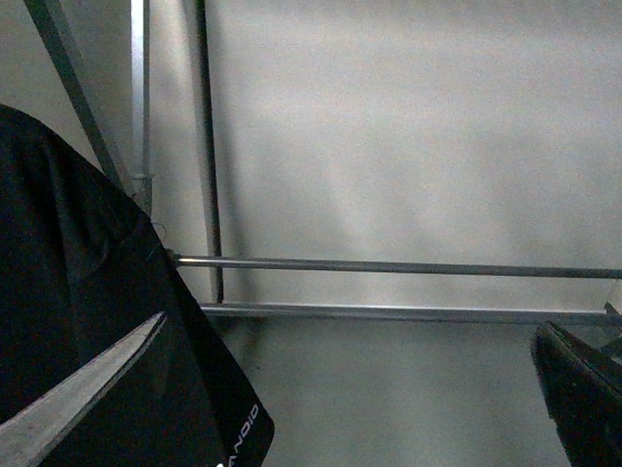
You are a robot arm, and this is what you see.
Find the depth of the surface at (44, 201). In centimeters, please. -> 27.4 cm
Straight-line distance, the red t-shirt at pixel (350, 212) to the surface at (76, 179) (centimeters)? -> red t-shirt not found
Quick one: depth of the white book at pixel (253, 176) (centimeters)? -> no white book in view
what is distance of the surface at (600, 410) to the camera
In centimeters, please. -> 7.7 cm
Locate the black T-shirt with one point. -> (54, 254)
